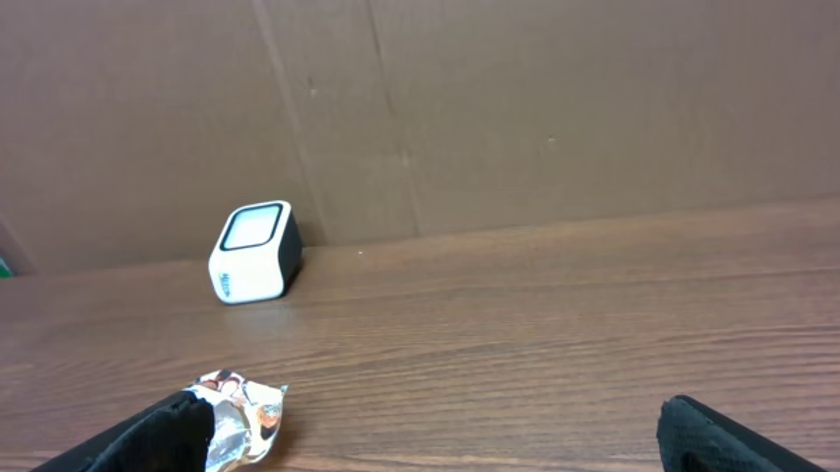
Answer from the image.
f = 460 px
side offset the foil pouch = Left by 0.154 m.
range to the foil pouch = 0.351 m.
